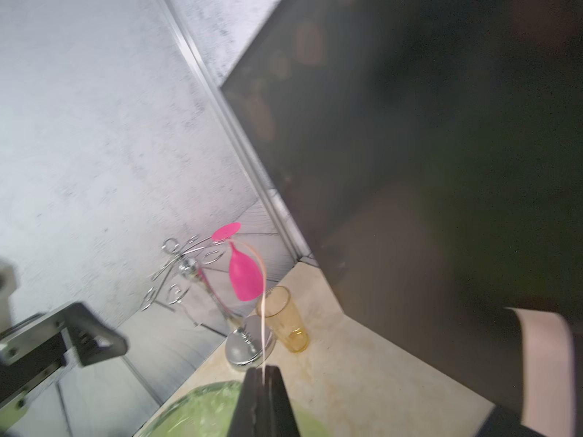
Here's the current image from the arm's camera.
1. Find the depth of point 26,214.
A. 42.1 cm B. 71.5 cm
A
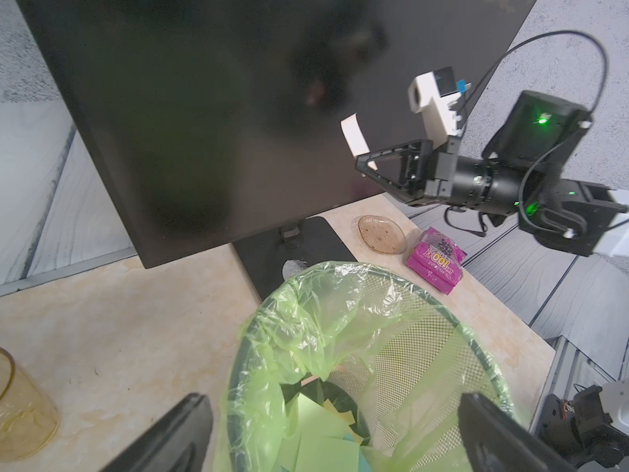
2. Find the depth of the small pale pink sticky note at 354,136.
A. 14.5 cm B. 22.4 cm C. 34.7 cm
C
